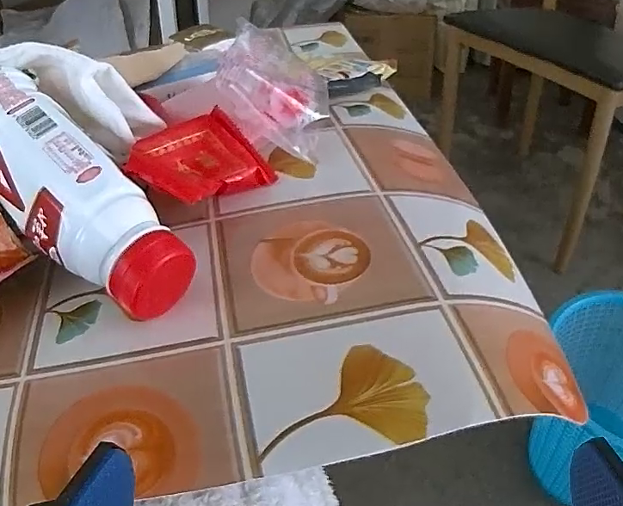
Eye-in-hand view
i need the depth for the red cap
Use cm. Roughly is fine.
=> 22 cm
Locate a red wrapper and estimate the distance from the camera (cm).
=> (195, 160), 30 cm
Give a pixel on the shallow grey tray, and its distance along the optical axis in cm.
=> I don't see a shallow grey tray.
